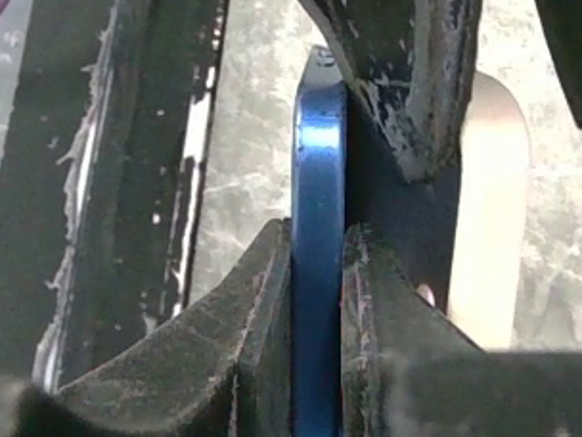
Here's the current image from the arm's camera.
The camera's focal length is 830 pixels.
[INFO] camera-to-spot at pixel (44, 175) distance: 436 mm.
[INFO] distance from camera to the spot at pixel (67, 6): 456 mm.
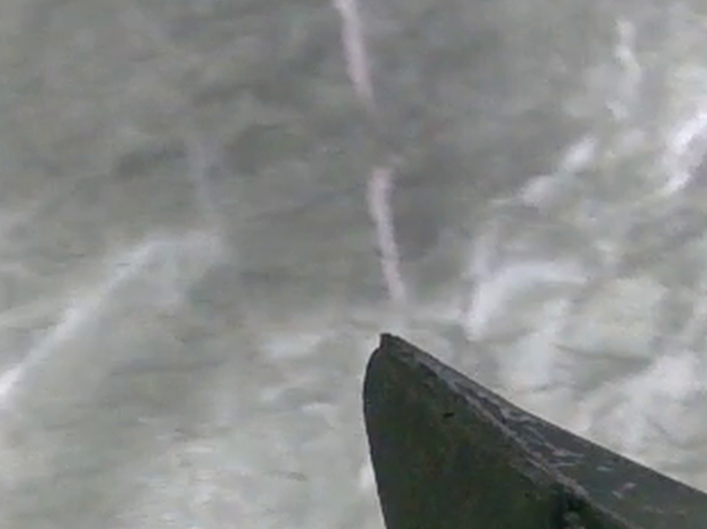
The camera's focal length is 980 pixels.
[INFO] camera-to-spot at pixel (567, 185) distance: 215 mm.
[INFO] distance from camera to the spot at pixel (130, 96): 194 mm.
